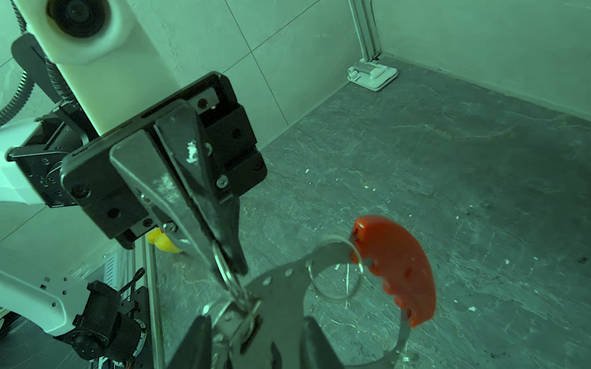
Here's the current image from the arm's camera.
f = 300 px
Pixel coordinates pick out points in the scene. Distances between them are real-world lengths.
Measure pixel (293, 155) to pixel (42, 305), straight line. Just about 495 mm.
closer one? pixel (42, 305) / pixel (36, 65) I'd say pixel (36, 65).
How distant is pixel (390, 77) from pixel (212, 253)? I get 665 mm.
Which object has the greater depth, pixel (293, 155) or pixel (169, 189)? Pixel (293, 155) is more distant.
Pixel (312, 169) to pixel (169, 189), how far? Roughly 507 mm in a straight line.
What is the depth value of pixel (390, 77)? Depth: 679 mm.
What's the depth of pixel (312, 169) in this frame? I'd say 618 mm.
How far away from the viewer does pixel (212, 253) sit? It's roughly 108 mm from the lens.
